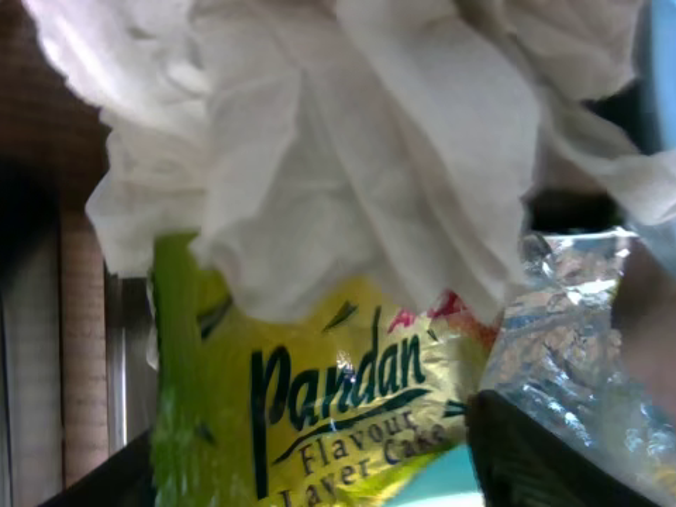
- true distance the spot at [572, 199] to the spot at [88, 259]: 0.126 m
- measured depth of the spot at [572, 199]: 0.124 m
- the spot at [57, 200] z distance from camera: 0.105 m
- the spot at [289, 390] z distance from camera: 0.066 m
- real distance the spot at [57, 200] to the spot at [373, 409]: 0.086 m
- camera depth of the spot at [72, 337]: 0.117 m
